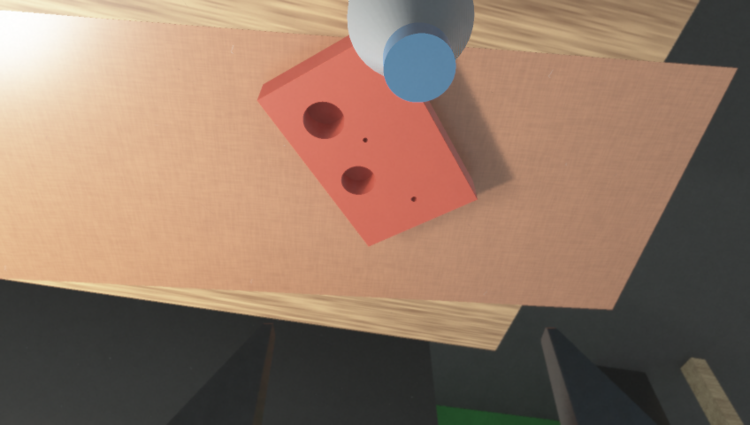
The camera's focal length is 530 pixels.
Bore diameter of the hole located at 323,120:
3 centimeters
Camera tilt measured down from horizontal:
52 deg
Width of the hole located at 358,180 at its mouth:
3 centimeters
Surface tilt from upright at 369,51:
25 deg
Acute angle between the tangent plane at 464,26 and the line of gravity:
25 deg
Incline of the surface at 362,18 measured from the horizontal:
64 deg
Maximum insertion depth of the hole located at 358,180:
2 centimeters
